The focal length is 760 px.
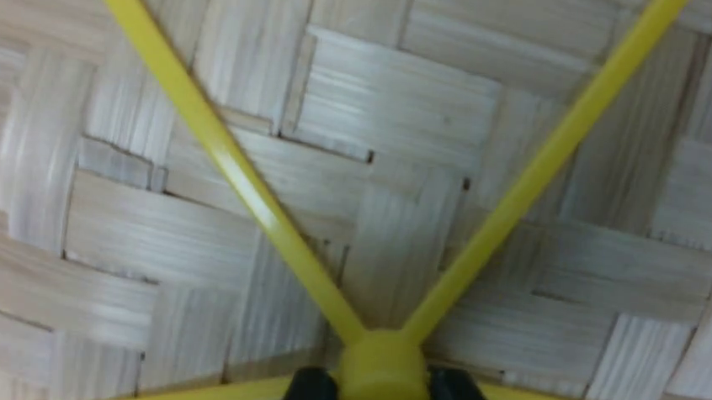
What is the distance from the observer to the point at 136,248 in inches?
4.71

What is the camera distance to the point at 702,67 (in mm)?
113

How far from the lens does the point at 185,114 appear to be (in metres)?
0.114

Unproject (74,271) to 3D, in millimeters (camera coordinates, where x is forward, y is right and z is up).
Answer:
(122, -45, -11)

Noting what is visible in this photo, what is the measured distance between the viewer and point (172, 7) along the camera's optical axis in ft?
0.371

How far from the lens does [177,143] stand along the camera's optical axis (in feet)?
0.381

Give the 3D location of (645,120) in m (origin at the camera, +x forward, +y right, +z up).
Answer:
(0.115, 0.043, 0.012)

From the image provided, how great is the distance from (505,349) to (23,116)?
8.4cm

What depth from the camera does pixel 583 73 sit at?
113mm

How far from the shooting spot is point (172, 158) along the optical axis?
0.382 feet

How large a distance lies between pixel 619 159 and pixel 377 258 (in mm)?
40

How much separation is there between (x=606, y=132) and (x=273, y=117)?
50 mm

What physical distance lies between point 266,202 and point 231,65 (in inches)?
0.83

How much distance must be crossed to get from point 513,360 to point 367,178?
40 mm

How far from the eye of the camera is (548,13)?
0.112 metres

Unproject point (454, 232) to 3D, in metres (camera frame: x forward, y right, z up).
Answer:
(0.118, 0.015, -0.005)

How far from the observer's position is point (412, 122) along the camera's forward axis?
4.50 inches
